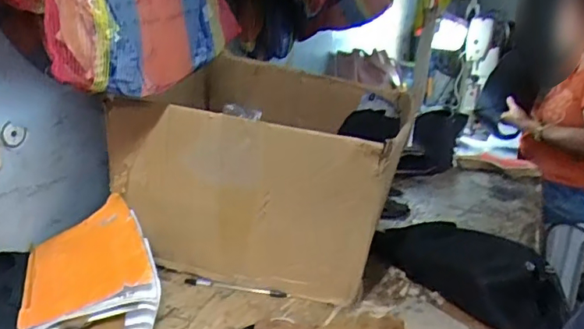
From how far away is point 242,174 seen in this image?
0.647 metres

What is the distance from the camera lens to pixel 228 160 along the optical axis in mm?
643

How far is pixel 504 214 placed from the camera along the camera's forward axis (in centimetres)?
108.3

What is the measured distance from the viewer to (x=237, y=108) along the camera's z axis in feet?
2.112

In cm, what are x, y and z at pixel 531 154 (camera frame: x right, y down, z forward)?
(72.3, -2.9, 161.9)

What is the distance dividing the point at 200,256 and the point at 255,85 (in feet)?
1.041

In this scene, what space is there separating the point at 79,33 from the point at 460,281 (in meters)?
0.560

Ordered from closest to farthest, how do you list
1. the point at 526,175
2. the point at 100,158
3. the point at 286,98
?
the point at 100,158 → the point at 286,98 → the point at 526,175

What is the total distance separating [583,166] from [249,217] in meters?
1.193

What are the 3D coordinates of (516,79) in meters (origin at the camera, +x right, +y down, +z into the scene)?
(0.709, -0.267, 1.692)

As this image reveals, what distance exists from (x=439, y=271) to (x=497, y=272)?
0.256ft

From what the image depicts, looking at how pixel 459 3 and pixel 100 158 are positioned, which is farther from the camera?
pixel 459 3

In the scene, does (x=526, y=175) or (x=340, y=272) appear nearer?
(x=340, y=272)

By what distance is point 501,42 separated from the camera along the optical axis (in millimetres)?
1835

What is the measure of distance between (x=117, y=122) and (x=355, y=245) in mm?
334

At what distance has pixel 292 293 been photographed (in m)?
0.710

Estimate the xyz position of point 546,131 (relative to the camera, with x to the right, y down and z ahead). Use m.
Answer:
(0.751, -0.098, 1.579)

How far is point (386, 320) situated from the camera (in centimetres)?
67.1

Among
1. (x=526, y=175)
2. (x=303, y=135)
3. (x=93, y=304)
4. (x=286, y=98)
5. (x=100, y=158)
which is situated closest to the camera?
(x=93, y=304)

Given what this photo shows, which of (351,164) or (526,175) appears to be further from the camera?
(526,175)

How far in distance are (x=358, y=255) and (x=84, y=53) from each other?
1.291ft

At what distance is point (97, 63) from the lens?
20.56 inches

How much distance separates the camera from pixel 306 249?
0.670 meters
